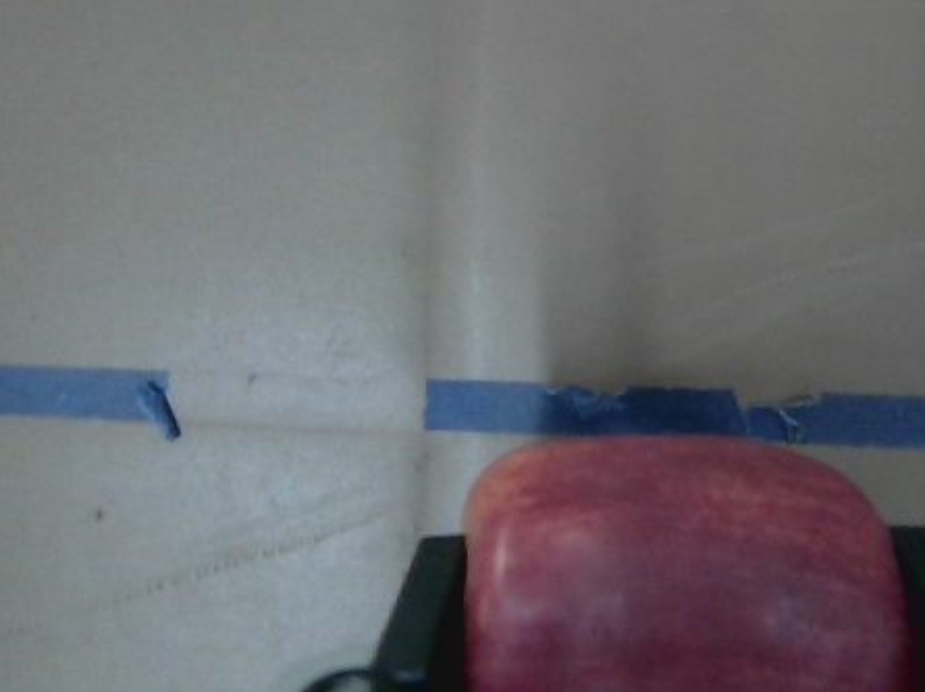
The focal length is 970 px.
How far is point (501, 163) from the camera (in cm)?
18.4
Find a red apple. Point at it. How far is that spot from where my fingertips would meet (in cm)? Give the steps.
Where the fingertips would meet: pixel (672, 576), depth ≈ 16.0 cm
Red apple: pixel (664, 580), depth ≈ 13.0 cm
Ahead = object depth - fingertip depth = 13.0 - 16.0 = -3.0 cm
Right of the fingertips ≈ -0.3 cm
Down from the fingertips ≈ -1.0 cm
Straight-line distance = sqrt(ahead^2 + right^2 + down^2) = sqrt((-3.0)^2 + (-0.3)^2 + (-1.0)^2) = 3.2 cm
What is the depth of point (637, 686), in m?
0.126
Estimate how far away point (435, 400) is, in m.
0.187
